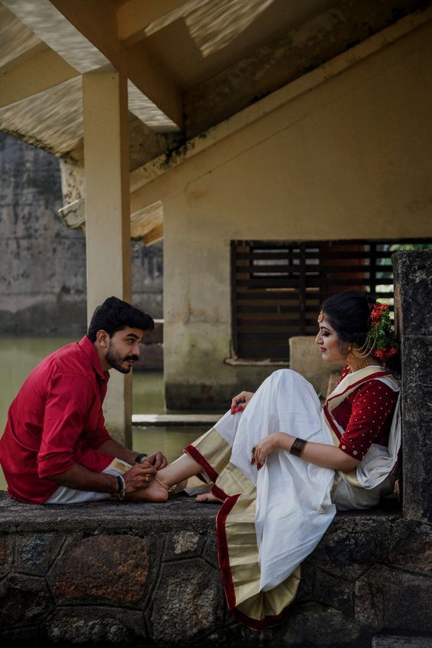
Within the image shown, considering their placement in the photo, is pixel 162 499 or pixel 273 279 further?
pixel 273 279

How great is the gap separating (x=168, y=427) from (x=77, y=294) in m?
12.9

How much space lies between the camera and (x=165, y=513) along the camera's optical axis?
310 cm

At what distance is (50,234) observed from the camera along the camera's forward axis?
2111cm

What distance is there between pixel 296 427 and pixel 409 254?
727 millimetres

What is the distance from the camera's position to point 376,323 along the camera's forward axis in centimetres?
317

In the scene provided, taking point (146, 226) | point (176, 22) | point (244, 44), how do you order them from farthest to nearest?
point (146, 226), point (244, 44), point (176, 22)

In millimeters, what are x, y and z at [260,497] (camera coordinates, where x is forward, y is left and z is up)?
(3025, -154, -605)

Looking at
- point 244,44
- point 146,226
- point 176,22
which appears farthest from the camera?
point 146,226

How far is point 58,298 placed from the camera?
21188mm

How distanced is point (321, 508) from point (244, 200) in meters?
6.63

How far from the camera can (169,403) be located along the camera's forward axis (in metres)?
9.59

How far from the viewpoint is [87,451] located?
3.46 meters

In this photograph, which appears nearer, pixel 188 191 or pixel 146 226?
pixel 188 191

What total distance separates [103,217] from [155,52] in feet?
6.68

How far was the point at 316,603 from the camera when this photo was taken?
2.98 metres

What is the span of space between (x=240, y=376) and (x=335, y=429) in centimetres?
625

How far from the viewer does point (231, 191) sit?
9.34m

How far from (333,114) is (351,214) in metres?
1.06

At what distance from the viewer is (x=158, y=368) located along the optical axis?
1448cm

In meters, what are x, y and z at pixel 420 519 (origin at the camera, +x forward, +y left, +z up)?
(2.95, -0.69, -0.67)

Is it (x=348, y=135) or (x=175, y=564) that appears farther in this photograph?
(x=348, y=135)

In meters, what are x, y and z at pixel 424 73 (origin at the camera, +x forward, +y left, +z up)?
(9.02, -2.17, 2.61)
